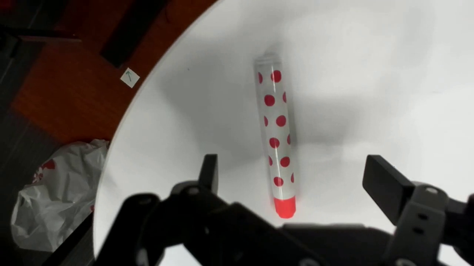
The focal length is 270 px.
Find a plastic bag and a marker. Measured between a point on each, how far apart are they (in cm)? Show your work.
Plastic bag: pixel (63, 199), depth ≈ 83.2 cm
Marker: pixel (277, 136), depth ≈ 20.2 cm
Difference across the image ≈ 60.1 cm
Depth difference = 83.2 - 20.2 = 63.0 cm
Distance = √(difference across the image² + depth difference²) = √(60.1² + 63.0²) = 87.1 cm
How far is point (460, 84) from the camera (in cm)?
19.1
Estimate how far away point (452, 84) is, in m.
0.191
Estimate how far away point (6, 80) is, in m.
0.990
